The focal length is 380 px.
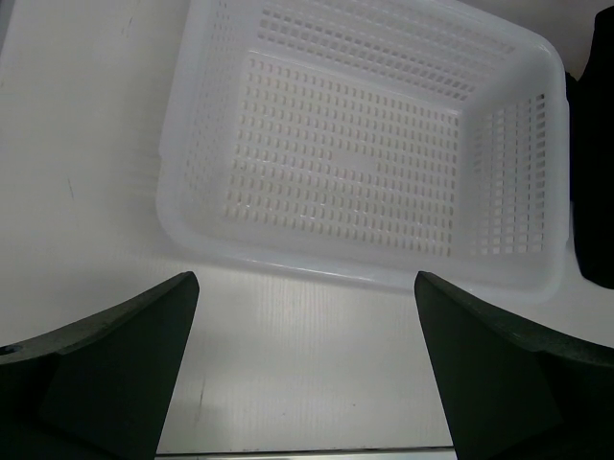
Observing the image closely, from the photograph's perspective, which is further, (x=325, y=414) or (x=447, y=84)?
(x=447, y=84)

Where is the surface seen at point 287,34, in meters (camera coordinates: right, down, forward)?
(-0.022, -0.200, 0.371)

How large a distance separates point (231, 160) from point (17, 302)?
0.711 feet

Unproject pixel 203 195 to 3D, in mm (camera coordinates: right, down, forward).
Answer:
(-92, -35, 328)

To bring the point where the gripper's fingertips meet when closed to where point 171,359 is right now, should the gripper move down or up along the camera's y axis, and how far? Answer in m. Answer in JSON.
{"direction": "down", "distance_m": 0.024}

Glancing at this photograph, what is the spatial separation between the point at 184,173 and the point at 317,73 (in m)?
0.212

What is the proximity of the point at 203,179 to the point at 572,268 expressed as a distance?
457 millimetres

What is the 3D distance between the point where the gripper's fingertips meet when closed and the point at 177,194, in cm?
14.6

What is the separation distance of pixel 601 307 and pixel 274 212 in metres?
0.434

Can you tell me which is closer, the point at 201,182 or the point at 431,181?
the point at 201,182

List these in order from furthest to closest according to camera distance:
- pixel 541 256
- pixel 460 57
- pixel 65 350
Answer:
pixel 460 57 > pixel 541 256 > pixel 65 350

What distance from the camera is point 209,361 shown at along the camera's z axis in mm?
340

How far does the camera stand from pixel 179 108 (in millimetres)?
263

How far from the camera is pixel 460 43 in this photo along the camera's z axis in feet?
1.211

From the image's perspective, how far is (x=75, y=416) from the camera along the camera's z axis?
0.242 feet

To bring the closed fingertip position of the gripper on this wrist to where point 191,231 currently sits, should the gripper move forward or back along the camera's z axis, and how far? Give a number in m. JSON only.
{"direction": "forward", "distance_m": 0.105}

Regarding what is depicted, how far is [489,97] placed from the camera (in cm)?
42.0

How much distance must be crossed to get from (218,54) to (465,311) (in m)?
0.287

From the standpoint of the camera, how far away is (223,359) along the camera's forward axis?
34.3 centimetres

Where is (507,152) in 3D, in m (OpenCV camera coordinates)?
(0.210, -0.088, 0.395)

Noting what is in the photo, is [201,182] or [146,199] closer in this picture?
[201,182]

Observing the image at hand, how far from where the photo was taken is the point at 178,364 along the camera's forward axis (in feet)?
0.430

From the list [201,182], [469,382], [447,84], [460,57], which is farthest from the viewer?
[447,84]

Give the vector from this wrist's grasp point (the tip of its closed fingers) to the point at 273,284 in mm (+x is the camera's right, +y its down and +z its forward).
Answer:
(-33, 29, 215)

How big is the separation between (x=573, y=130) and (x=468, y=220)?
20.3 centimetres

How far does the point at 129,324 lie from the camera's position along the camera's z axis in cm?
9.6

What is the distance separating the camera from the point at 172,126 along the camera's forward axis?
0.854 ft
